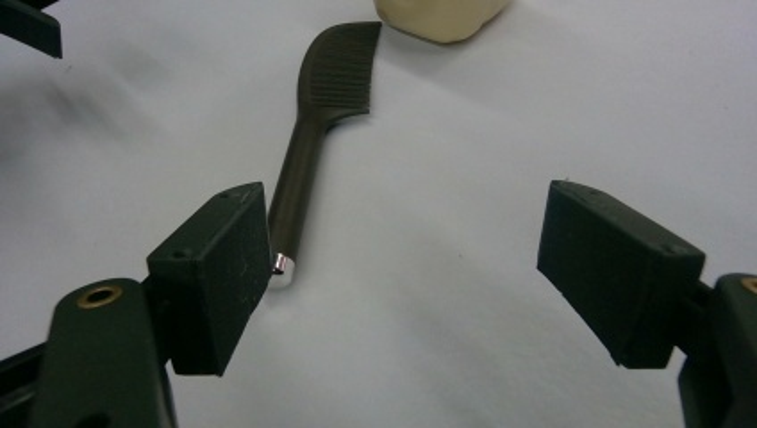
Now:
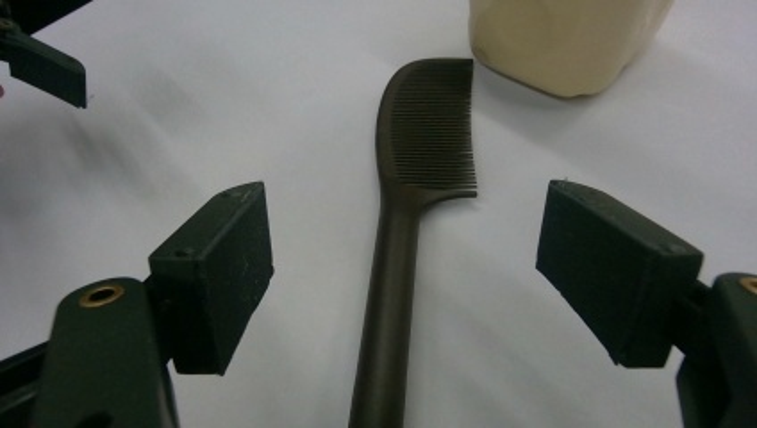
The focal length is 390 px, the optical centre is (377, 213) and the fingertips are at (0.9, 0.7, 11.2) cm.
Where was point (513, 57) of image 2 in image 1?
[404, 14]
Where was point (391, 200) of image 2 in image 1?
[303, 117]
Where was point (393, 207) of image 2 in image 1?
[304, 121]
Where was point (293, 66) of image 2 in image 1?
[239, 36]
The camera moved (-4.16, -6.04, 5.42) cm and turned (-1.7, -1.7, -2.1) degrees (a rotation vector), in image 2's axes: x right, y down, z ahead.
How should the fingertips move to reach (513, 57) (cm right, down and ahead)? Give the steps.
In image 1: (404, 14)
Lens distortion: small
Without the rotation = (404, 14) rotated by (1.7, 1.7, 2.1) degrees = (424, 0)
Shift in x = 424 - 513 = -89 px
Pixels from centre = 424 - 377 = 47 px
Depth = (focal length · move right - pixels from centre · move ahead) / shift = (390 · (-4.16) - 47 · 5.42) / (-89) = (-1622.4 - 254.74) / (-89) = -1877.14 / (-89) = 21.1 cm
Right of the camera = (x - centre x) · depth / focal length = (513 - 377) · 21.1 / 390 = 7.4 cm
Down from the camera = (y - centre y) · depth / focal length = (57 - 213) · 21.1 / 390 = -8.4 cm
Offset = (right, down, depth) - fingertips = (7.4, -8.4, 21.1) - (0.9, 0.7, 11.2) = (6.5, -9.1, 9.9) cm
Between the fingers? no
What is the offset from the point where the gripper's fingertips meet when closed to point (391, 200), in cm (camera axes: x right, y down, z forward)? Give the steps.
In image 1: (303, 117)
Lens distortion: small
Without the rotation = (303, 117) rotated by (1.7, 1.7, 2.1) degrees = (318, 103)
Shift in y = 103 - 200 = -97 px
Pixels from centre = 103 - 213 = -110 px
Depth = (focal length · move down - pixels from centre · move ahead) / shift = (390 · (-6.04) - (-110) · 5.42) / (-97) = (-2355.6 - (-596.2)) / (-97) = -1759.4 / (-97) = 18.1 cm
Right of the camera = (x - centre x) · depth / focal length = (391 - 377) · 18.1 / 390 = 0.6 cm
Down from the camera = (y - centre y) · depth / focal length = (200 - 213) · 18.1 / 390 = -0.6 cm
Offset = (right, down, depth) - fingertips = (0.6, -0.6, 18.1) - (0.9, 0.7, 11.2) = (-0.3, -1.3, 6.9) cm
Between the fingers? no
